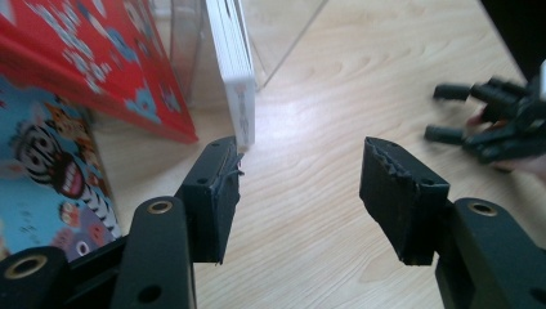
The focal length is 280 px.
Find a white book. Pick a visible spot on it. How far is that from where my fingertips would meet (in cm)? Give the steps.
Where the fingertips would meet: pixel (298, 170), depth ≈ 11.2 cm
White book: pixel (228, 28), depth ≈ 13.9 cm
Forward = object depth - fingertip depth = 13.9 - 11.2 = 2.7 cm
Right of the fingertips ≈ -3.2 cm
Down from the fingertips ≈ -6.9 cm
Straight-line distance = √(forward² + right² + down²) = √(2.7² + (-3.2)² + (-6.9)²) = 8.1 cm
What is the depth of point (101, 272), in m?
0.06
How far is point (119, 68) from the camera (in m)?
0.15
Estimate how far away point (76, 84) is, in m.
0.12
